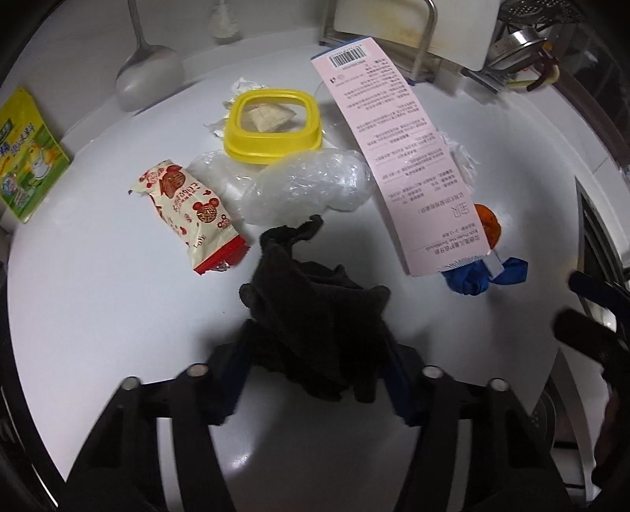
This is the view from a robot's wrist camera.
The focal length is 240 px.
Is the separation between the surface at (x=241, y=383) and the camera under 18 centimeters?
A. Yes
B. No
A
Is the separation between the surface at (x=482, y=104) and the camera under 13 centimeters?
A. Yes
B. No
B
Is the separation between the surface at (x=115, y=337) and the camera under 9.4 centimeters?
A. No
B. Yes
A
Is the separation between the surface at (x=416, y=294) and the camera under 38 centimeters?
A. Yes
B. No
A
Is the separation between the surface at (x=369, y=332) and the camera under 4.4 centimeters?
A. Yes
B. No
B
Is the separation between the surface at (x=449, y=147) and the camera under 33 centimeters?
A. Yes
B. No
A
